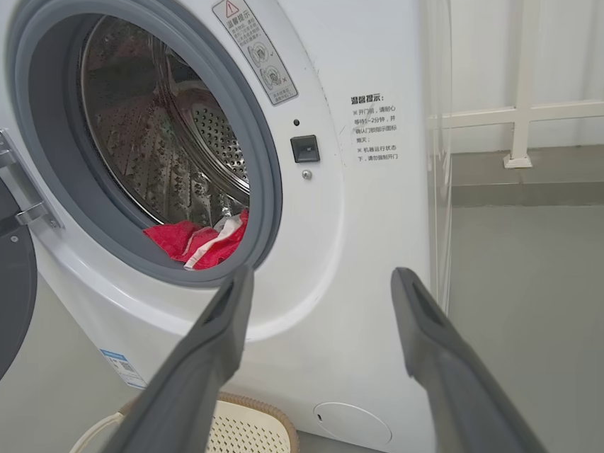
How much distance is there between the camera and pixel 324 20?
201 mm

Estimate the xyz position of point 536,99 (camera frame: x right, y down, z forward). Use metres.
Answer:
(0.576, -0.312, 0.818)

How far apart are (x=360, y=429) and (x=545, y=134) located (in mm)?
886

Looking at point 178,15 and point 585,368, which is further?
point 585,368

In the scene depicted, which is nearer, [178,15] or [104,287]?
[178,15]

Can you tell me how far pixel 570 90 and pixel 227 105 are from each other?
89.7 centimetres

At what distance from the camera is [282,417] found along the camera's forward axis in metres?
0.414

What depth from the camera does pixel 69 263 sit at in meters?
0.477

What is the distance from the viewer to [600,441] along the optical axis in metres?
0.415

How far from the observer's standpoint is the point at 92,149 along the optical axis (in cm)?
44.9

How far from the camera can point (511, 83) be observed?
2.630 feet

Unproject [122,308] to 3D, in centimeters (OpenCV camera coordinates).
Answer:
(-24.9, 11.5, 48.5)

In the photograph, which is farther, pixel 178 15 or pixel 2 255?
pixel 2 255

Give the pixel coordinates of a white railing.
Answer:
(524, 108)

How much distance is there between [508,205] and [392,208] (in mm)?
777

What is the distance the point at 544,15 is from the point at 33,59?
0.938 meters

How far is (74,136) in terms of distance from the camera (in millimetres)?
426

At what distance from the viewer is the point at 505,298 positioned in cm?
63.9
